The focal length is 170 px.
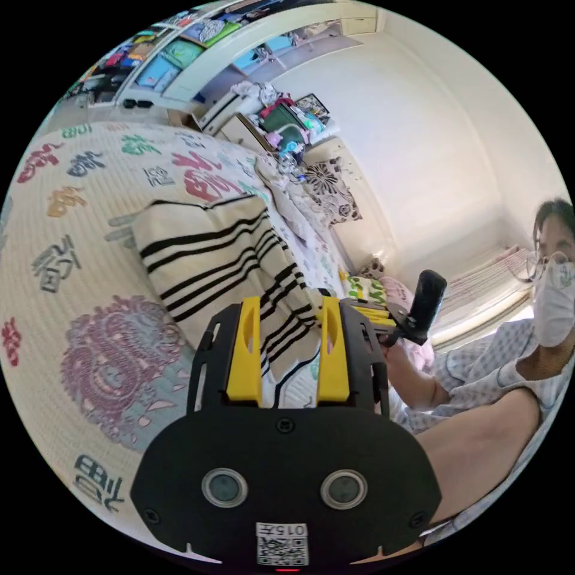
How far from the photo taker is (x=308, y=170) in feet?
3.70

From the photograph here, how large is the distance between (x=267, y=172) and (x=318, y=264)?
521 mm

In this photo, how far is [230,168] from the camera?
1.495 ft

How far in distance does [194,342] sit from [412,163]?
216.7 centimetres

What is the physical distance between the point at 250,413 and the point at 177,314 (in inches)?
6.62

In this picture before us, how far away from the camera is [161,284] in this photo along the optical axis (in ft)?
0.53

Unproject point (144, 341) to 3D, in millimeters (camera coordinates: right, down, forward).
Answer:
(-154, 51, 132)

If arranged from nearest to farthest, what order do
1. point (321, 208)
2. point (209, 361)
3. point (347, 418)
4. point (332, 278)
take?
1. point (347, 418)
2. point (209, 361)
3. point (332, 278)
4. point (321, 208)

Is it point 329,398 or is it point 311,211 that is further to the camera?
point 311,211

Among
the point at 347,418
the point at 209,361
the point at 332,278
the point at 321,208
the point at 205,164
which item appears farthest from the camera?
the point at 321,208

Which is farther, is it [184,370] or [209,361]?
[184,370]

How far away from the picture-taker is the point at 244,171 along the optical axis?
52.8cm

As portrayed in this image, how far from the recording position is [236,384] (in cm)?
6.4

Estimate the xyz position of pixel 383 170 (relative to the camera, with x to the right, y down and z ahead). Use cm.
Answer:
(93.1, -122.6, 125.8)

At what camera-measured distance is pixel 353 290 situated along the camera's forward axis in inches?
42.38

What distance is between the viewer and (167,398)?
0.409ft

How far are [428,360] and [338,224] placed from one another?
1.45m

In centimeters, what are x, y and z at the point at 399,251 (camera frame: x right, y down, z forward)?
(124.2, -47.0, 165.4)

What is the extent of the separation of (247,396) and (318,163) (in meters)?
1.56

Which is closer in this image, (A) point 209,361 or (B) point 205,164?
(A) point 209,361

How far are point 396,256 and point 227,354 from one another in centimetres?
208.5

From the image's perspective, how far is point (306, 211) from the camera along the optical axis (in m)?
0.97

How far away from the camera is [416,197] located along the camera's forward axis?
1297mm
